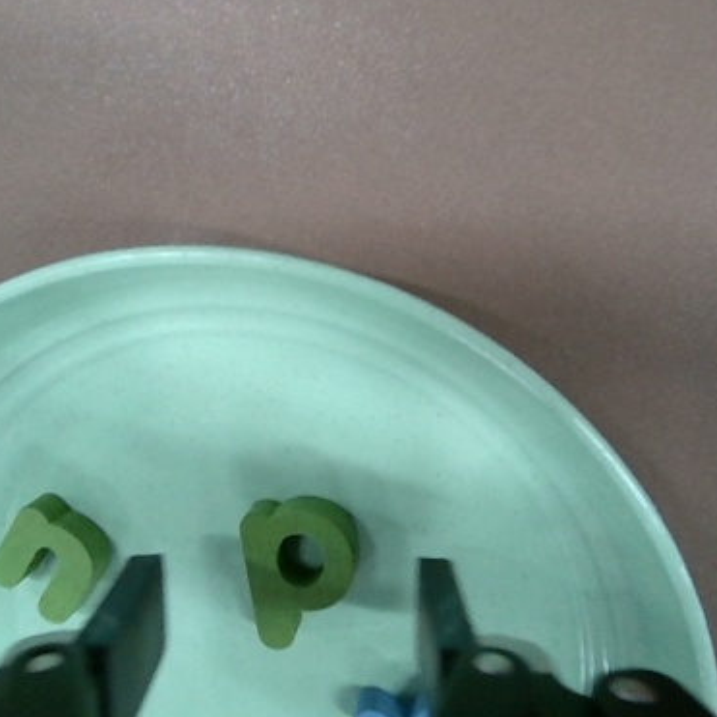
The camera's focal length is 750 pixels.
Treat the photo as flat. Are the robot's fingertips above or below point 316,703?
above
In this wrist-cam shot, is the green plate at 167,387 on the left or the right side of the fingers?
left
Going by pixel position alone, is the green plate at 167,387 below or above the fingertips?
above
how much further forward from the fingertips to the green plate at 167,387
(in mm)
about 7 mm
